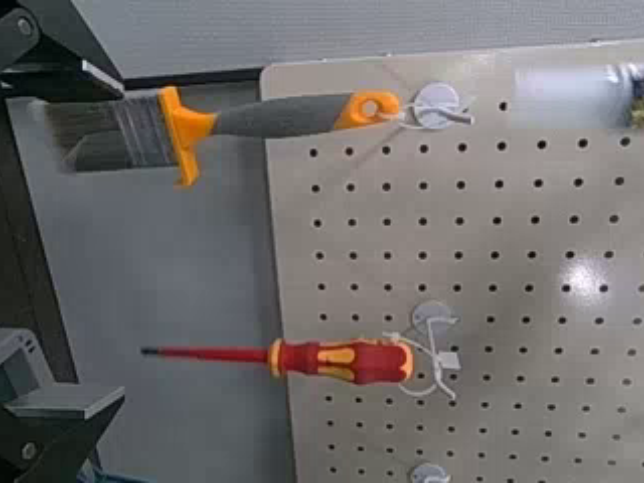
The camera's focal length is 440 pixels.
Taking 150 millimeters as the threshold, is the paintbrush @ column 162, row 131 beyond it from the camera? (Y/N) Y.
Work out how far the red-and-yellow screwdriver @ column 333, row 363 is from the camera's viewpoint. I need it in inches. Approximately 12.0 inches.
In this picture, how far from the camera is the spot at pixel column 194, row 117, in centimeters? Approximately 27.4 centimeters.
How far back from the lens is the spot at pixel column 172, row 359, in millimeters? Approximately 471 millimeters.
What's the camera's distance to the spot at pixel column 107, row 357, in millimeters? Approximately 485 millimeters.
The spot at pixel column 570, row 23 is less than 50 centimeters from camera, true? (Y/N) Y.
